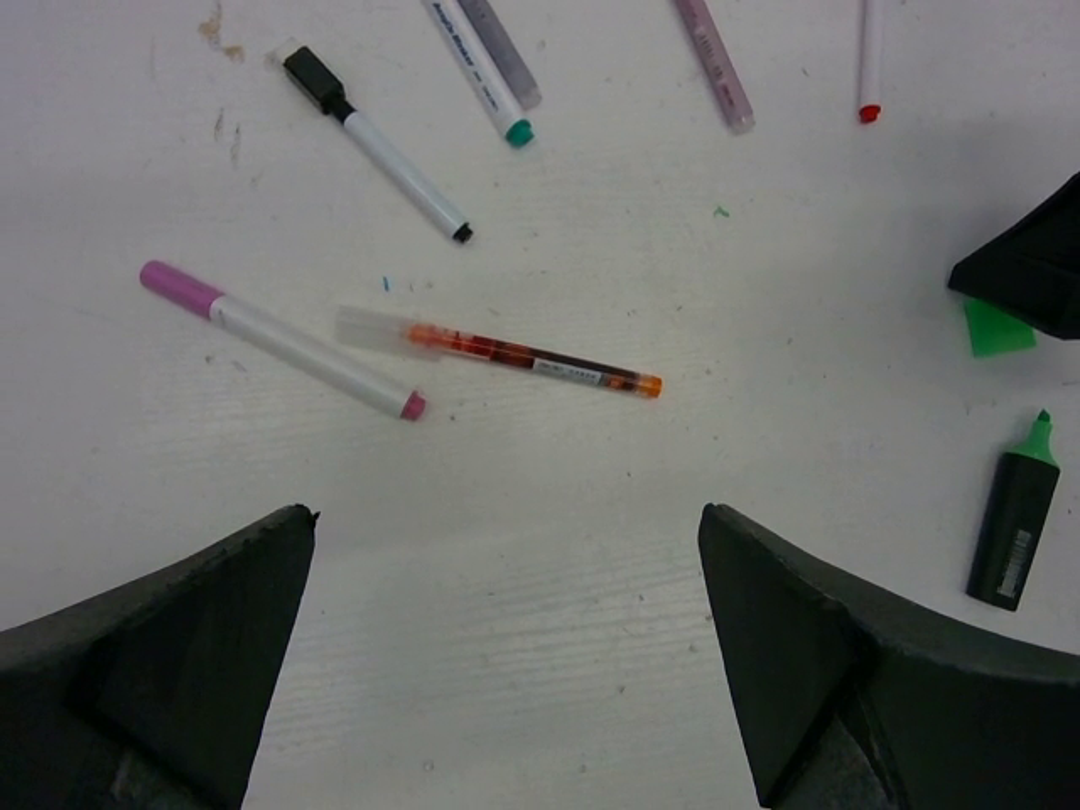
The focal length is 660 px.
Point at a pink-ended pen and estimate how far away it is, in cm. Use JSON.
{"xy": [279, 338], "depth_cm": 26.7}
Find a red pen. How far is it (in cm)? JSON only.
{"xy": [507, 355], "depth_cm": 28.0}
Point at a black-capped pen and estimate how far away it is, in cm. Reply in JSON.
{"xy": [375, 142], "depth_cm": 27.9}
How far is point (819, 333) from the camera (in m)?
0.315
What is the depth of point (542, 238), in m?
0.295
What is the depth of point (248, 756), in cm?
11.5
